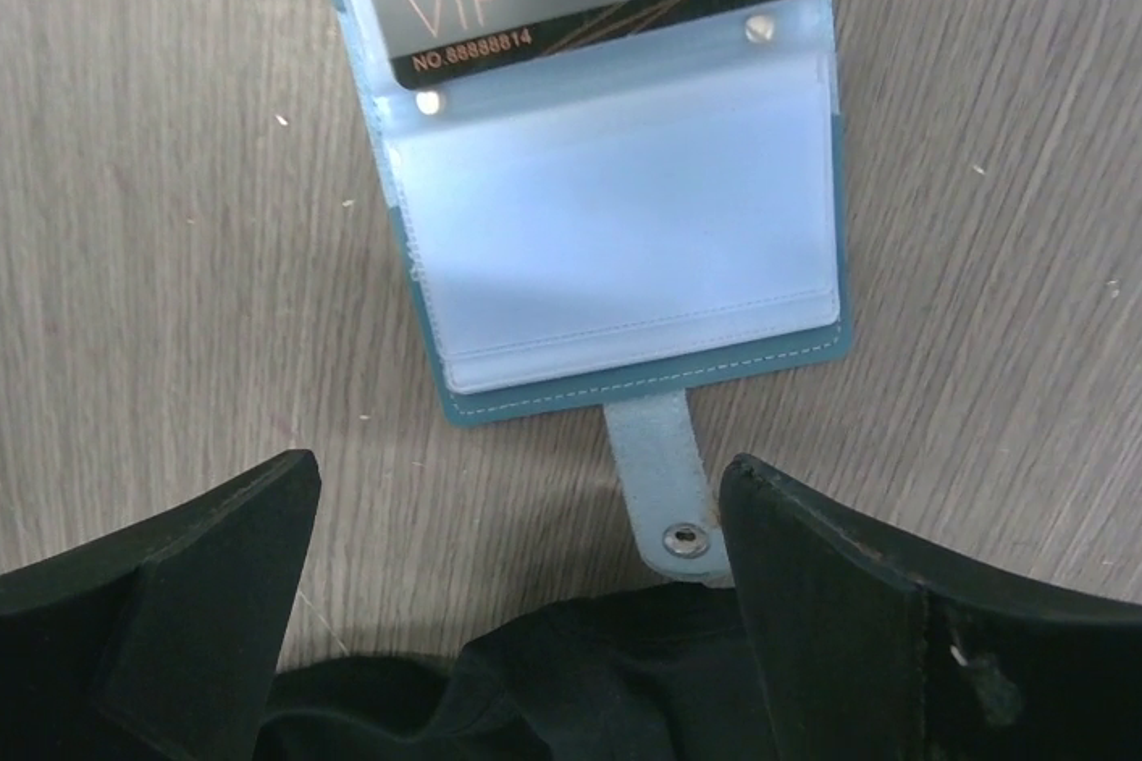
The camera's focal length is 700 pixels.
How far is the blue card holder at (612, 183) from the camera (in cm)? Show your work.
True size ≈ 9.9 cm
Edge pixels: (390, 206), (839, 171)
Apparent size = √((839 - 390)² + (206 - 171)²) = 450 px
Depth = focal length · true size / apparent size = 700 · 9.9 / 450 = 15.4 cm
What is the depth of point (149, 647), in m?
0.084
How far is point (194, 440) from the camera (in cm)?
19.3
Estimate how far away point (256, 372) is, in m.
0.185
